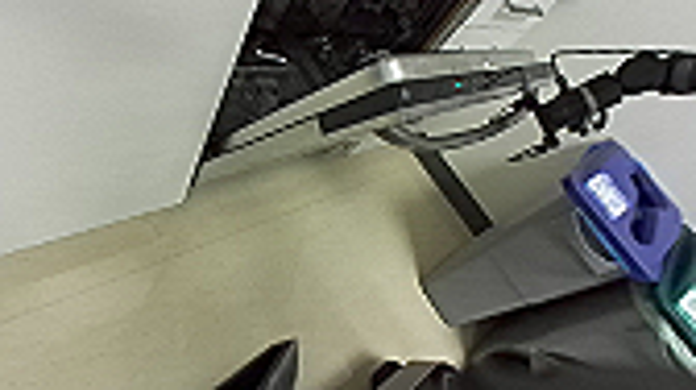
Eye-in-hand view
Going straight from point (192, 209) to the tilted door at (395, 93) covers 31 in.
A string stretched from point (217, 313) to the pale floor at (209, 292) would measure 2 in.
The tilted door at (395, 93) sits 20 in from the camera.
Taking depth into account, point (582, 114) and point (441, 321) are 35 in apart.
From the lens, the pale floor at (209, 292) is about 39 in away.
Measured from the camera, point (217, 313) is 38 in away.
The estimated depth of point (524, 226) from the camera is 39 in.
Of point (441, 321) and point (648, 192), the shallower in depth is point (648, 192).
